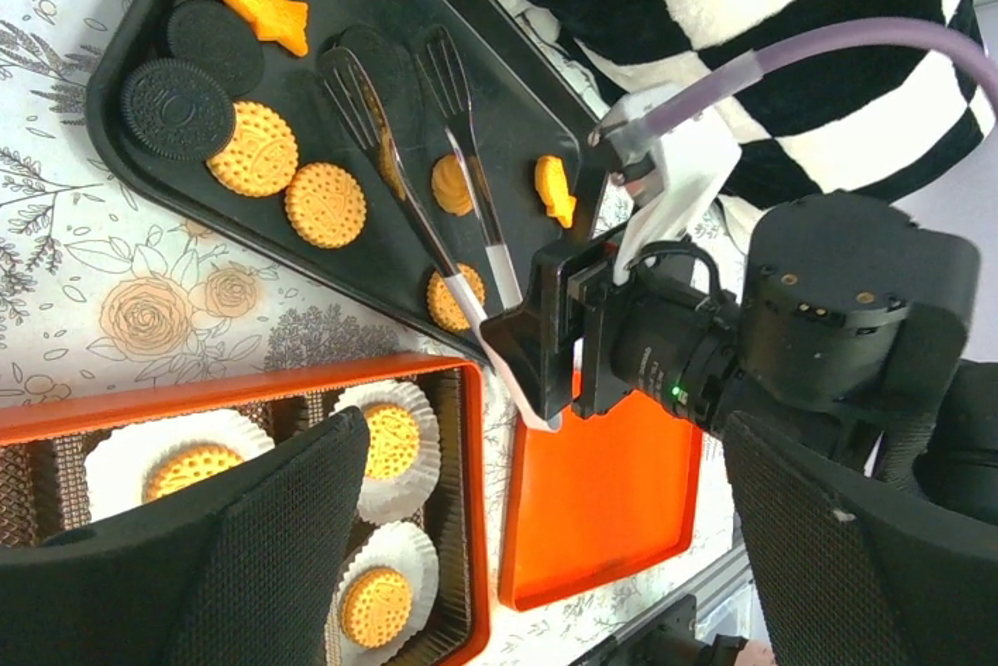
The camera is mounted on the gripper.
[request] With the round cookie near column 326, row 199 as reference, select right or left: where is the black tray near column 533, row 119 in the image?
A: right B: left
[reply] A
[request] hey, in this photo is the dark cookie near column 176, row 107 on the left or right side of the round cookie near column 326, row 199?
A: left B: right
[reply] A
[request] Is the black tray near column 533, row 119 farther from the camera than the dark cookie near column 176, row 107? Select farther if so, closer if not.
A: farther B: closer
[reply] A
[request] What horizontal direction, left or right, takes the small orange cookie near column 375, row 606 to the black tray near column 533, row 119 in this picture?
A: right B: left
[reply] A
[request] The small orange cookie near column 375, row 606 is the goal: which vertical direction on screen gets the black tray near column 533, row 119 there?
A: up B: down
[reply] B
